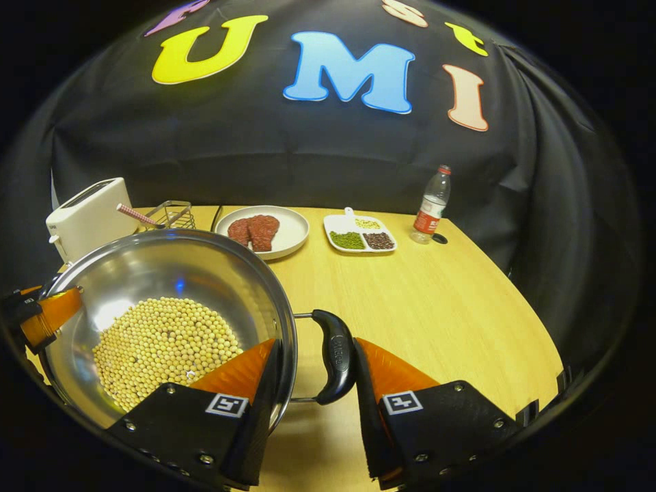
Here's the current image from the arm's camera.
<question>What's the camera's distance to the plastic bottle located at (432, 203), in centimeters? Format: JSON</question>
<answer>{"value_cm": 47.5}</answer>
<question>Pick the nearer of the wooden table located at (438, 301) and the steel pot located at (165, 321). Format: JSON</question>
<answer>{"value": "steel pot"}</answer>
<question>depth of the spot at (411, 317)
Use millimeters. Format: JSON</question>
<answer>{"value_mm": 325}</answer>
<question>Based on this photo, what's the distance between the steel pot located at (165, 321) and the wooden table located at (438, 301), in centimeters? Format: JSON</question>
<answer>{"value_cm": 42.4}</answer>
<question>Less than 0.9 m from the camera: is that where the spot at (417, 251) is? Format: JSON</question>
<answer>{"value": true}</answer>
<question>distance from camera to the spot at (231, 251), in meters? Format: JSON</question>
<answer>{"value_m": 0.191}</answer>
